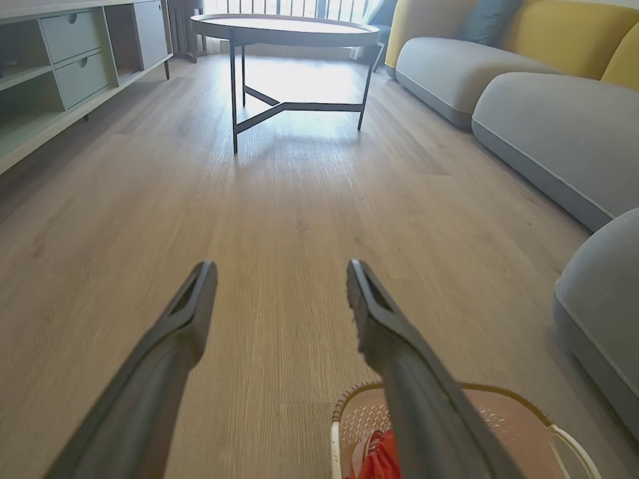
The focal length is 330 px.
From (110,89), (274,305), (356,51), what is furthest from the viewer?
(356,51)

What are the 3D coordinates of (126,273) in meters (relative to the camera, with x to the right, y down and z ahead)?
(-0.479, 0.085, 0.769)

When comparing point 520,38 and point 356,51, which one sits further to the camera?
point 356,51

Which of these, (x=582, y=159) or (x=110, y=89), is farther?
(x=110, y=89)

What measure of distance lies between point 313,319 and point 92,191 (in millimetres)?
876

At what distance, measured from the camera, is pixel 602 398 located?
64.7cm

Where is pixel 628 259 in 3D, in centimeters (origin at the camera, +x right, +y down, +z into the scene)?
(49.7, 3.2, 55.2)

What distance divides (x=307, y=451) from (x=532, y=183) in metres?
1.34

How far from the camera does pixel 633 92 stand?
1232mm

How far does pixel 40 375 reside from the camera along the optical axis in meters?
0.55

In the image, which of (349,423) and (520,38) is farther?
(520,38)

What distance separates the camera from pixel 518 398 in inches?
18.14

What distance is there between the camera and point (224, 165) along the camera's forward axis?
1.25 m

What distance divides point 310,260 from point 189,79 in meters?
2.02

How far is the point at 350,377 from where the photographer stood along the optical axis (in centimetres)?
62.3

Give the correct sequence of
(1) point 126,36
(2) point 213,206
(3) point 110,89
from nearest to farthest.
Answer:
(2) point 213,206 < (3) point 110,89 < (1) point 126,36

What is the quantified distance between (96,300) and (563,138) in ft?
4.88

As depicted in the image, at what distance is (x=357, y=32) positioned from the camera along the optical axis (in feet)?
3.91

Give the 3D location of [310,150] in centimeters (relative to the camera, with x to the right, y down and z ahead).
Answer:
(-4.4, -39.4, 143.8)

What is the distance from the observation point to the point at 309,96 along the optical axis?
6.757 feet

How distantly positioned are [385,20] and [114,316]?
11.290 ft

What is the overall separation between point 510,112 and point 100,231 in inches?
62.39

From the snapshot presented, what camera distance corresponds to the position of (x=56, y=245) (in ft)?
2.70
